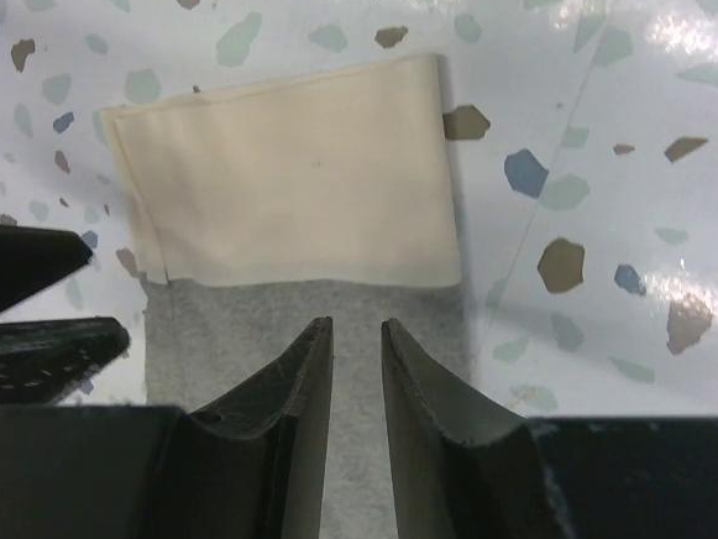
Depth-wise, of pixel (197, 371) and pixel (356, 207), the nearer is pixel (356, 207).
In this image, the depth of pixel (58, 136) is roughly 22.7 centimeters.
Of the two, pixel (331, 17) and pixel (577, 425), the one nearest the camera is pixel (577, 425).
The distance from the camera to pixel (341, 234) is 18.6 centimeters.
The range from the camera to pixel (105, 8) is 19.1 centimeters.
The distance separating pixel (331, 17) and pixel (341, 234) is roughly 7.4 centimeters.
